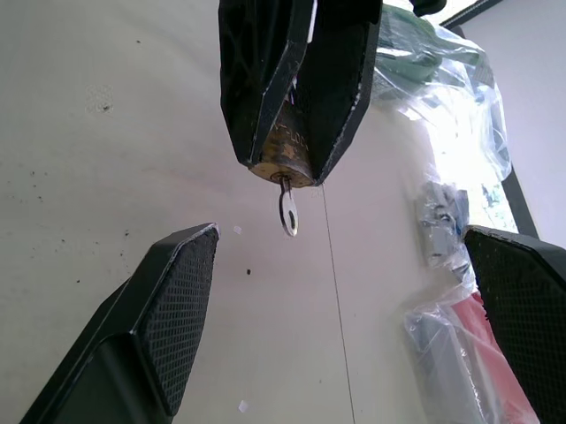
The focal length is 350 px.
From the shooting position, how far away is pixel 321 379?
23.5cm

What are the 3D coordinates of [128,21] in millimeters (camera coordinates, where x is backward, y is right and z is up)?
(-203, -89, 114)

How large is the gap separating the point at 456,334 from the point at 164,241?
0.31 meters

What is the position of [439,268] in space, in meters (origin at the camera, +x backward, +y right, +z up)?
(-0.430, 0.199, -0.070)

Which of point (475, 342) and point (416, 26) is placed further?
point (416, 26)

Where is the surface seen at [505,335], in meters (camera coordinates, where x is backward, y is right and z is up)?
(-0.078, 0.052, -0.028)

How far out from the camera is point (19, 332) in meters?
0.12

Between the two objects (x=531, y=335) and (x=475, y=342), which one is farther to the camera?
(x=475, y=342)

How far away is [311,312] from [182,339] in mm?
188

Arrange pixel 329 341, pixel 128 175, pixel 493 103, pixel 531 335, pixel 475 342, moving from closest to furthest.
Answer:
pixel 531 335
pixel 128 175
pixel 329 341
pixel 475 342
pixel 493 103

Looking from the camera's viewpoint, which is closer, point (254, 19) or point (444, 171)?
point (254, 19)

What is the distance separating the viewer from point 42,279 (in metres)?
0.13

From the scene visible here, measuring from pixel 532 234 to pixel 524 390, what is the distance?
2.198 ft

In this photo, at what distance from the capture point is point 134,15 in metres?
0.21

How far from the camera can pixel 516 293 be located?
0.246ft

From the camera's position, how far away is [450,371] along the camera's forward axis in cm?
29.5

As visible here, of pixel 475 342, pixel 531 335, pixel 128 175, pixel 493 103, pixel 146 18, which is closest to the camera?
pixel 531 335

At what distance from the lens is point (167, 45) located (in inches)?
8.69

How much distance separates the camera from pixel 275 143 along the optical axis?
3.97 inches

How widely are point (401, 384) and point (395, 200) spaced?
0.658ft

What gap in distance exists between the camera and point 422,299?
376 millimetres

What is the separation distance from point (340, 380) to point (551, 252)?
212 millimetres

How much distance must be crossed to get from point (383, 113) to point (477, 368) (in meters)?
0.32
